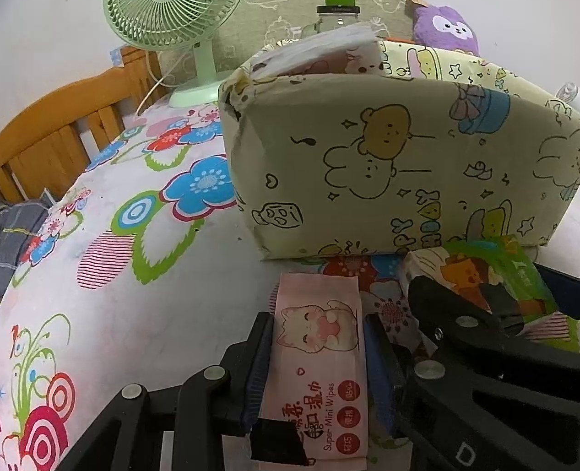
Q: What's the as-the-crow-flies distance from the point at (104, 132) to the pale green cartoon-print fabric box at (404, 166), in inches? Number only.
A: 29.2
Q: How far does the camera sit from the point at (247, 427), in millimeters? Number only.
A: 63
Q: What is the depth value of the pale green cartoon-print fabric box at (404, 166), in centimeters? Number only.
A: 10.6
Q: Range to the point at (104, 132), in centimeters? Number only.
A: 57.1
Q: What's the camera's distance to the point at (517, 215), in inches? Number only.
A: 4.7
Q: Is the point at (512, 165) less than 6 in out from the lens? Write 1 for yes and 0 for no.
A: 1
